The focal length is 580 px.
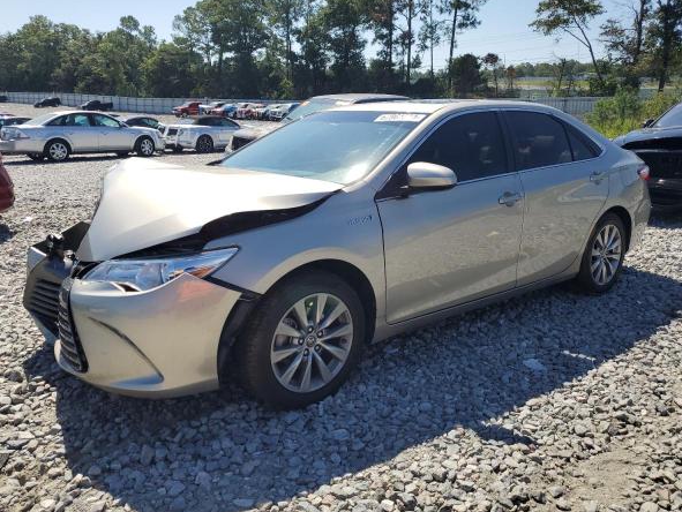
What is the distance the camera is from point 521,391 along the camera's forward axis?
11.2ft

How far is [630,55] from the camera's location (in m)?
40.7

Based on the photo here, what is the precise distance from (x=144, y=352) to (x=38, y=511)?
75 cm

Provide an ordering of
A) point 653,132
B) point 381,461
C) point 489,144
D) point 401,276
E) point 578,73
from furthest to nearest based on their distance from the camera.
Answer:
point 578,73 → point 653,132 → point 489,144 → point 401,276 → point 381,461

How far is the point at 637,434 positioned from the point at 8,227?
768 centimetres

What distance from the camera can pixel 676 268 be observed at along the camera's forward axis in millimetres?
5906

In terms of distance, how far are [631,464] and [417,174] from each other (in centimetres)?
183

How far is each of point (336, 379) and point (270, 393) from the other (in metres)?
0.42

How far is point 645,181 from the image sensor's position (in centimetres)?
526

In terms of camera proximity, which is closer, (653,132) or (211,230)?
(211,230)

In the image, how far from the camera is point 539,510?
2.44 m

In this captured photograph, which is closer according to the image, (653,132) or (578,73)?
(653,132)

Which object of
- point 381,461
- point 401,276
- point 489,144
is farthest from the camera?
point 489,144

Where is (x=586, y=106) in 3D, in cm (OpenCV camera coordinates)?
(1278, -777, 2986)

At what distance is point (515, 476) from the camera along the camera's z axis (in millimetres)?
2639

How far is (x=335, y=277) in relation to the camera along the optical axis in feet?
10.3

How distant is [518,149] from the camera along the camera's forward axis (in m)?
4.19

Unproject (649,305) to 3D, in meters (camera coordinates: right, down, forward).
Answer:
(2.60, 0.41, 4.85)

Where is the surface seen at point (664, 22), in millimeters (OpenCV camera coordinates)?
(21214, -15342, 37593)

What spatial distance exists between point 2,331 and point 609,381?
4.13 meters

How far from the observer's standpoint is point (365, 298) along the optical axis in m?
3.34

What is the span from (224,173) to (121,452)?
171 cm

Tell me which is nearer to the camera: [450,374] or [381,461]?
[381,461]
